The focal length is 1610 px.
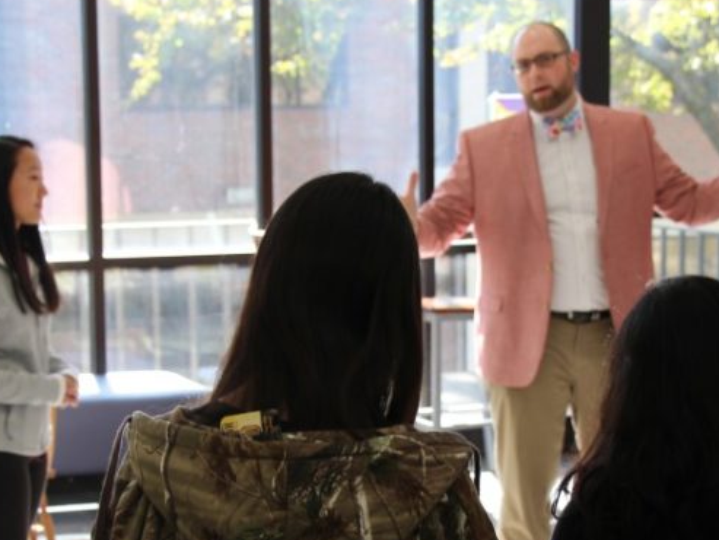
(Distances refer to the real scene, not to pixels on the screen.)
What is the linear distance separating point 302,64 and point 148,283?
1156mm

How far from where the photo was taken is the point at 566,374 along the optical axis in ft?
14.7

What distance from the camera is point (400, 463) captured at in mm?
1854

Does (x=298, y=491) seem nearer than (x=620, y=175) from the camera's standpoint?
Yes

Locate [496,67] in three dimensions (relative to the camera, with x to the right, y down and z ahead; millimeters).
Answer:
(614, -904, 7213)

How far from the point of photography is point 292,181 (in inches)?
278

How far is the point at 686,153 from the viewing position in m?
6.77

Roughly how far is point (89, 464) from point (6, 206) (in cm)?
268

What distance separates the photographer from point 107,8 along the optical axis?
22.0ft

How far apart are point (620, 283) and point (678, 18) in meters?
3.18

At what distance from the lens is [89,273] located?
681 cm

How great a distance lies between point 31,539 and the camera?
17.7ft

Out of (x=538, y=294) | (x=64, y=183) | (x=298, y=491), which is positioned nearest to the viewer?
(x=298, y=491)

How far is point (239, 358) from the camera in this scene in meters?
1.94

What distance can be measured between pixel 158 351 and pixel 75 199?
29.4 inches

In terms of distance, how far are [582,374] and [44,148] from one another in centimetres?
306

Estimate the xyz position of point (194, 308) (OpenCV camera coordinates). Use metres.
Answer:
(-0.71, 0.17, 6.99)

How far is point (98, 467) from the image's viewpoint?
623cm

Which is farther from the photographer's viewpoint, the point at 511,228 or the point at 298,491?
the point at 511,228

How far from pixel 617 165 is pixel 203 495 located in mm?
2906

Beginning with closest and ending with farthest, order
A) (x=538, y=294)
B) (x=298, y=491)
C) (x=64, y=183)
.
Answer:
(x=298, y=491), (x=538, y=294), (x=64, y=183)

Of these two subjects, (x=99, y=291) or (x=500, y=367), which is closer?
(x=500, y=367)

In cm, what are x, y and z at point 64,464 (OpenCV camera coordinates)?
(-113, 75, 618)
